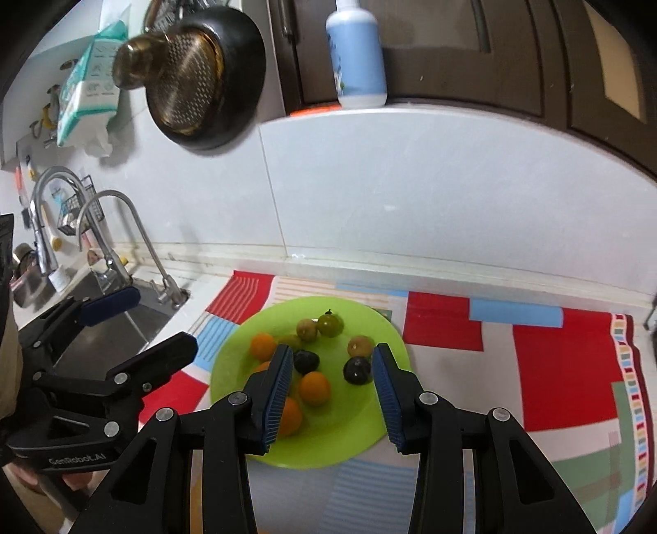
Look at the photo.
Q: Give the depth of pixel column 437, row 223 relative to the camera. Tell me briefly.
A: 10.9 in from the camera.
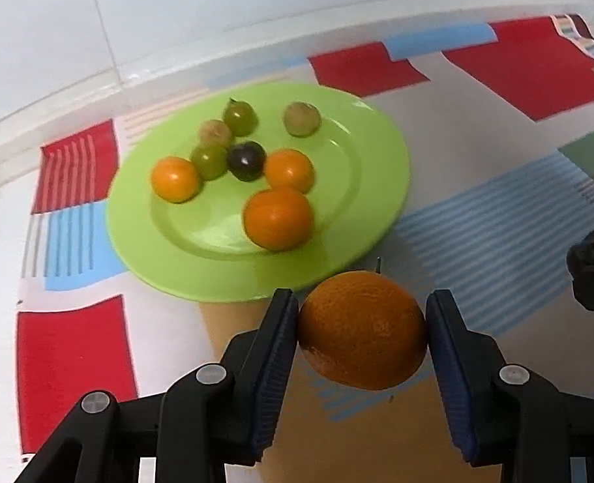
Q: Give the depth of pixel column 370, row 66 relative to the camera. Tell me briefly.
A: 14.6 in from the camera.
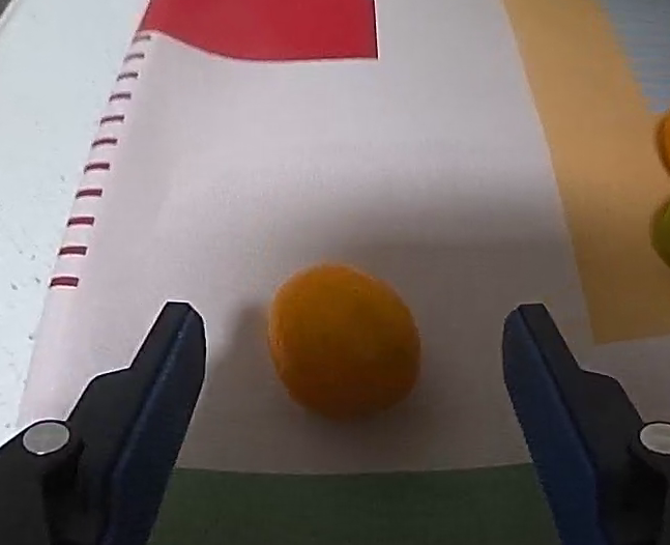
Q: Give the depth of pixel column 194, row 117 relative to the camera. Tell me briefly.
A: 7.3 in from the camera.
